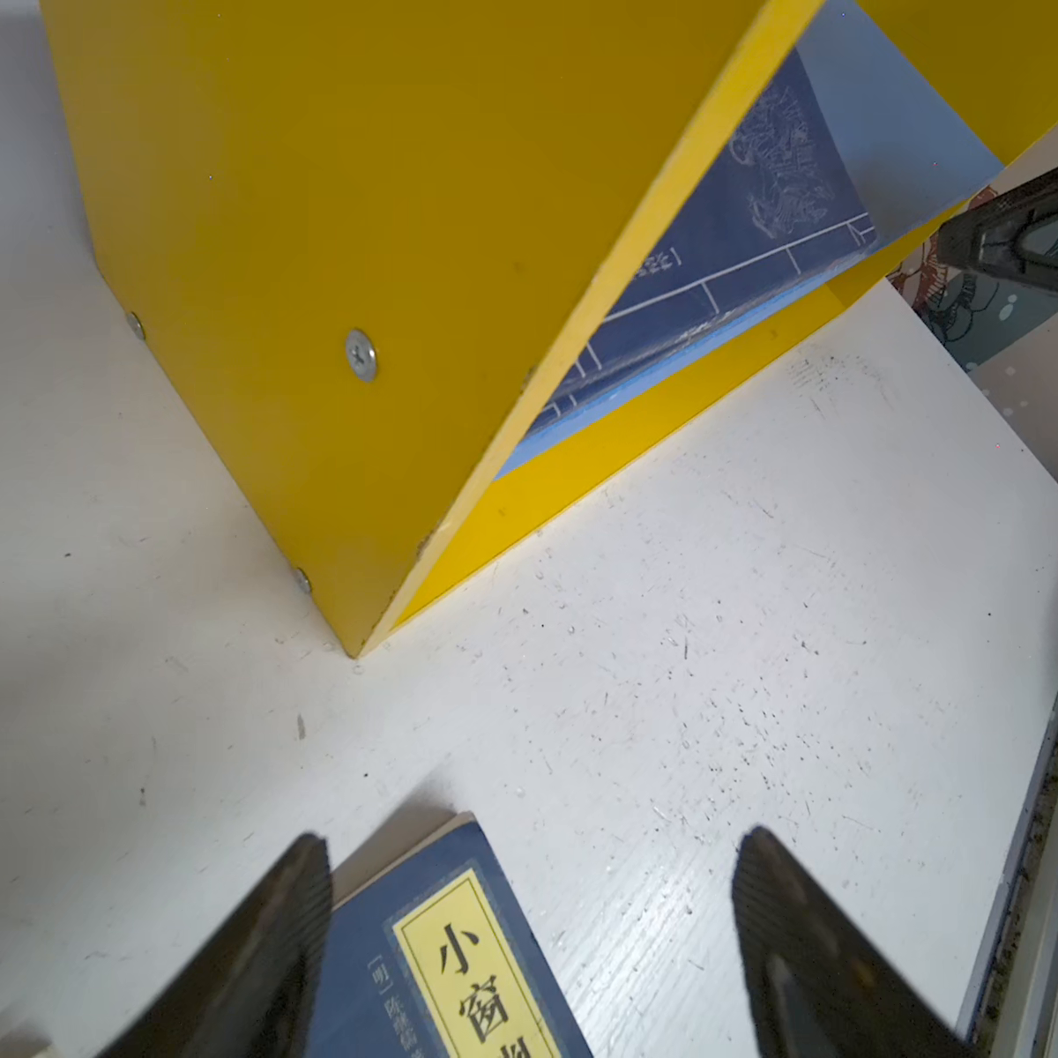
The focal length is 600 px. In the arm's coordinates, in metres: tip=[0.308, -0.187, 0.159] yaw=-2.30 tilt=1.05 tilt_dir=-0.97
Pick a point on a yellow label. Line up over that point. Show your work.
Yellow label: pixel (473, 986)
Spot straight below the gripper: (370, 879)
Error right in the picture ≈ 0.037 m
Error up in the picture ≈ -0.029 m
Picture right, in the arm's axes = (cos(yaw), sin(yaw)) = (cos(-2.30), sin(-2.30)) = (-0.666, -0.746)
Picture up, in the arm's axes = (-sin(yaw), cos(yaw)) = (0.746, -0.666)
Move = error right × picture right + error up × picture up = 0.037 × (-0.666, -0.746) + (-0.029) × (0.746, -0.666) = (-0.046, -0.008) m
New position = tip + move = (0.308, -0.187) + (-0.046, -0.008) = (0.262, -0.195) m
Distance to move = √((-0.046)² + (-0.008)²) = 0.047 m
Lined up to begin with (within 0.02 m)? 0.047 ≥ 0.02, so no
